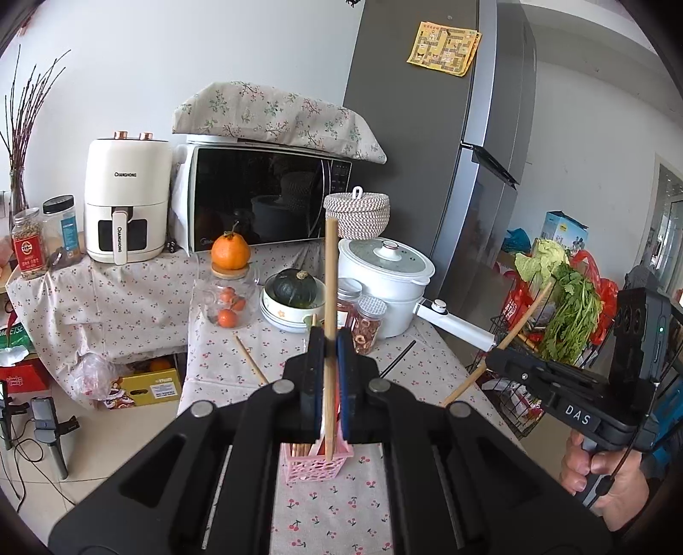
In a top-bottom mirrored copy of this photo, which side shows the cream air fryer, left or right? Left
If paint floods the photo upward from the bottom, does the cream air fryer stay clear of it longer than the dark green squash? Yes
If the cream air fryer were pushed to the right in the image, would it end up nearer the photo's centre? Yes
